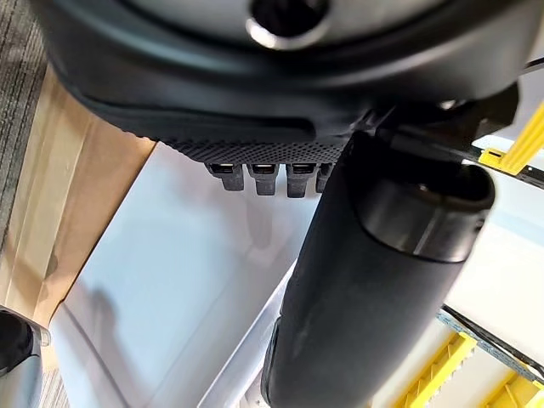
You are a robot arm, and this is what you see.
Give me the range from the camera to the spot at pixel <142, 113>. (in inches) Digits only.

2.4

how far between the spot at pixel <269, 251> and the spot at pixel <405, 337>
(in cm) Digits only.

13.9

